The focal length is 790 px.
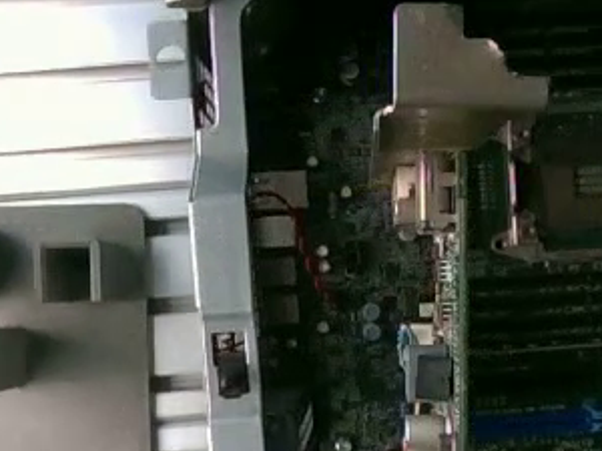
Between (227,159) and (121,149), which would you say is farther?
(121,149)

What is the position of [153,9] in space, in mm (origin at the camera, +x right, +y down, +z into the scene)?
(-73, -108, 423)

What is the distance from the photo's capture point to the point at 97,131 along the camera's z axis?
421mm

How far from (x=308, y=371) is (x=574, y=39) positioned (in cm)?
20.6

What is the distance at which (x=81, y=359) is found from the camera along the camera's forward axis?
1.331 feet

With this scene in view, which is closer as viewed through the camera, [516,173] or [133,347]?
[516,173]

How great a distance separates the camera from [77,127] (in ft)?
1.384

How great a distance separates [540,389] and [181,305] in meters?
0.185

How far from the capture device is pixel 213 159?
25.5 centimetres

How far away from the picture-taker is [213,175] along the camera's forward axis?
0.248 metres

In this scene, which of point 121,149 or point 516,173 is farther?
point 121,149

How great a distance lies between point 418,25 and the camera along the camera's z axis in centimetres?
12.7

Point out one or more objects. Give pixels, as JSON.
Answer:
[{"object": "gpu", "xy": [430, 233]}]

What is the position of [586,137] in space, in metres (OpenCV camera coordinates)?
(0.138, -0.043, 0.377)

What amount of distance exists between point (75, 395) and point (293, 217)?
0.491 feet

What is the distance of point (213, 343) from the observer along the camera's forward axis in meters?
0.237

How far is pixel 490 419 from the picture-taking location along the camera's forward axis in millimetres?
370

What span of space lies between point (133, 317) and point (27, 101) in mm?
123
